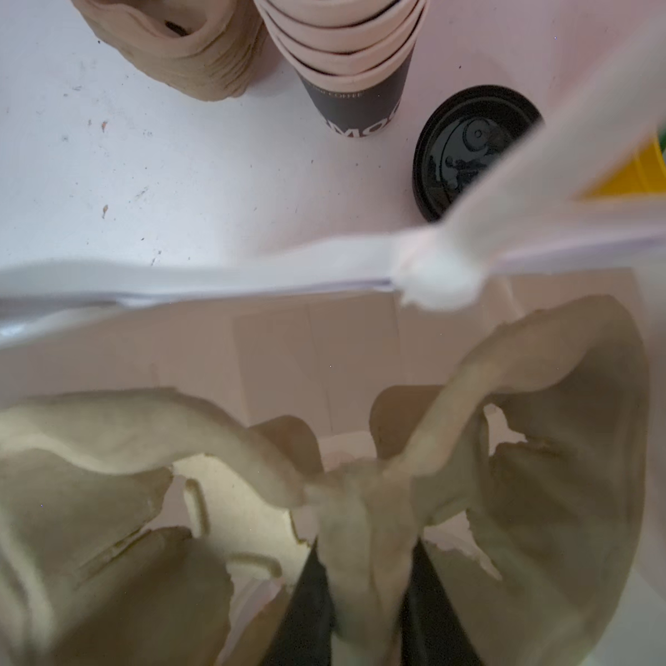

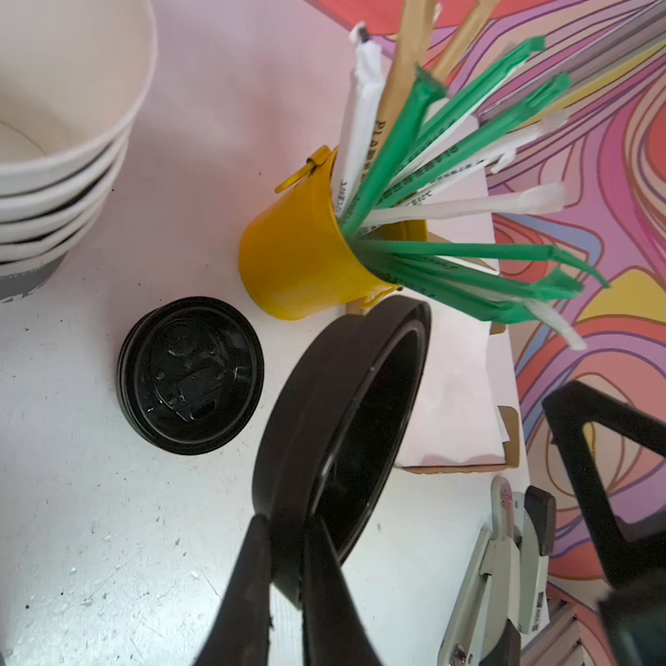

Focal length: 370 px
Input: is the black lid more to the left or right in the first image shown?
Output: right
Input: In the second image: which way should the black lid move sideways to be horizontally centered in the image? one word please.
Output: right
